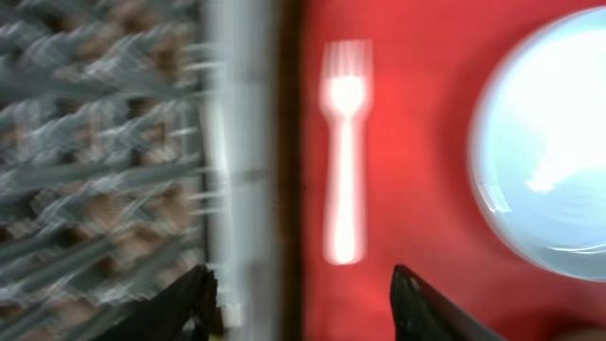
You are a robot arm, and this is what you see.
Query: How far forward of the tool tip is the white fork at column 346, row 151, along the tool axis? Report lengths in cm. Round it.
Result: Roughly 13cm.
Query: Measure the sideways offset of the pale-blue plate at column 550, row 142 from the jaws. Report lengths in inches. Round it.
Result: 7in right to line up with the pale-blue plate at column 550, row 142.
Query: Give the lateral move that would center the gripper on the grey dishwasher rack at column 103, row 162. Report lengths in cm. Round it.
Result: Should be 14cm left.
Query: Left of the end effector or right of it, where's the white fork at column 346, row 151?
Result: Confirmed: right.
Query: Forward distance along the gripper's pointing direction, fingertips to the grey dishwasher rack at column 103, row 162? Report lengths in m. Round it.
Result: The grey dishwasher rack at column 103, row 162: 0.12m.
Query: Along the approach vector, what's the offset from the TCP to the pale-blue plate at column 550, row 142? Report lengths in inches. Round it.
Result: Close to 5in.
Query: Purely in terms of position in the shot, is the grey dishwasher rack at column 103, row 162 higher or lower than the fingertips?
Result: The grey dishwasher rack at column 103, row 162 is higher in the shot.
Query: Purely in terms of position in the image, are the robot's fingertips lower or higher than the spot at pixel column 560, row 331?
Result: In the image, the robot's fingertips appear higher than the spot at pixel column 560, row 331.
